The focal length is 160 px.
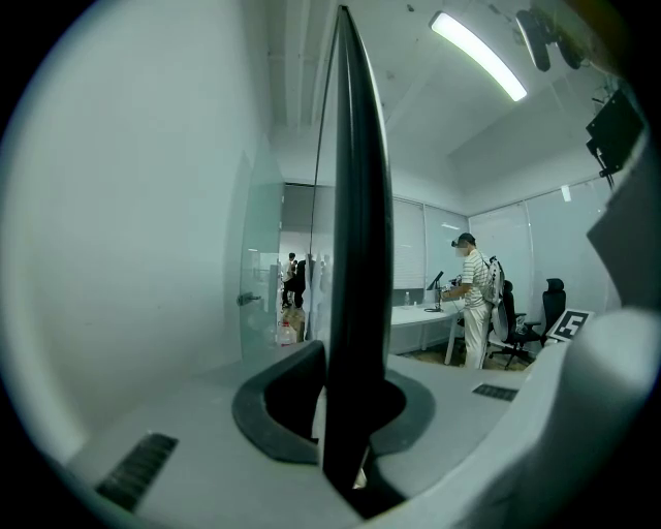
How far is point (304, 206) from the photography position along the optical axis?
2.026 m

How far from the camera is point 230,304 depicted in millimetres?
1067

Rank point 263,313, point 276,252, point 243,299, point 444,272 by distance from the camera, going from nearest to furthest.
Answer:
1. point 243,299
2. point 263,313
3. point 276,252
4. point 444,272

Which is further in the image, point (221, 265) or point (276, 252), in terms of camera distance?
point (276, 252)

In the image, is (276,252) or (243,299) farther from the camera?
(276,252)

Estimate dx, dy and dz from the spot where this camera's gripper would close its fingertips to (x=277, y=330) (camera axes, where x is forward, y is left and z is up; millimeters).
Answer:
(1754, 688, -809)

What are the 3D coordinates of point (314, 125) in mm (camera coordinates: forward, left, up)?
(1804, 223, 1990)

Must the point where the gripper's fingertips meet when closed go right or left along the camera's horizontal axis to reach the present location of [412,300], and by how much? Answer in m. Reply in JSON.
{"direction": "right", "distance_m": 1.164}

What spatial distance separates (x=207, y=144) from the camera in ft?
1.888

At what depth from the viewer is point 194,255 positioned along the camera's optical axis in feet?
2.157

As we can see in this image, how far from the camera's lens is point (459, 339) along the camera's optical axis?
6.847ft

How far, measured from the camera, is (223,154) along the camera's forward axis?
29.89 inches

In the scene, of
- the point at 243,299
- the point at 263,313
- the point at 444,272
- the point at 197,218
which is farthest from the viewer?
the point at 444,272

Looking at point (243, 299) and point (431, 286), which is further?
point (431, 286)

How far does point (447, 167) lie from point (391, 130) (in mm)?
1295

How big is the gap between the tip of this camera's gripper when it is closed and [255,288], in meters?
1.154

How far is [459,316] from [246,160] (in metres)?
2.820

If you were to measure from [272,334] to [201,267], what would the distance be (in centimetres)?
118.3

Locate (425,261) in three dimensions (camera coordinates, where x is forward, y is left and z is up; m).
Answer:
(2.085, -1.397, 0.023)

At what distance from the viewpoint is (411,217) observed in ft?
6.754

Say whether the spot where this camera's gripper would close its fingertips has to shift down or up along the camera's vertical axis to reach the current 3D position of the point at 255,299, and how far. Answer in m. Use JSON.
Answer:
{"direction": "down", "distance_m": 0.217}

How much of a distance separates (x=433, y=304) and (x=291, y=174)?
2.657 m

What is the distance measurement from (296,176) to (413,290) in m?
2.193

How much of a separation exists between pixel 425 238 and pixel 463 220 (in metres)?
1.112

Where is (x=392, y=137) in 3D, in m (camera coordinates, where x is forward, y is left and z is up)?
(2.030, -1.025, 2.050)

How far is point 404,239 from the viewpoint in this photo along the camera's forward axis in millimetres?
2029

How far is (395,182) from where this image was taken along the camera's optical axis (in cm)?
201.3
